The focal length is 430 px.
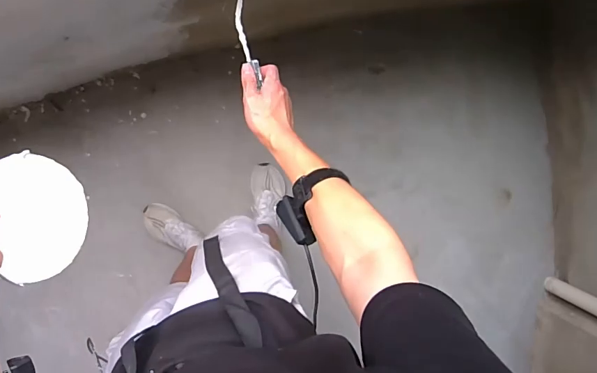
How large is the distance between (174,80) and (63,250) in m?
0.91

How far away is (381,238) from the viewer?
44.3cm

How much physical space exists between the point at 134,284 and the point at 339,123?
894mm

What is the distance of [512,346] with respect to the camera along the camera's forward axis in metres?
1.97

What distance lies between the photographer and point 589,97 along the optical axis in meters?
1.44

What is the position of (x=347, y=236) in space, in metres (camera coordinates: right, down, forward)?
(0.054, 0.053, 0.462)

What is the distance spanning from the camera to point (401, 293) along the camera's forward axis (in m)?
0.37

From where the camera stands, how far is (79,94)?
122.9 cm

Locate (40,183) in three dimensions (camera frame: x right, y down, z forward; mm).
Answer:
(-340, -7, 496)

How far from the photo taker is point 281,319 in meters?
0.57

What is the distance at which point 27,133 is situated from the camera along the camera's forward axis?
120.8cm

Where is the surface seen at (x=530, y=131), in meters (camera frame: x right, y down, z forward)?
(1.089, -0.254, 1.760)

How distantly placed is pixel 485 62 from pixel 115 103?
4.650 feet

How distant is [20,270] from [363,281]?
425mm

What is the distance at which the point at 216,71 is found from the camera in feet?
4.35

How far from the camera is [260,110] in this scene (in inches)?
24.08
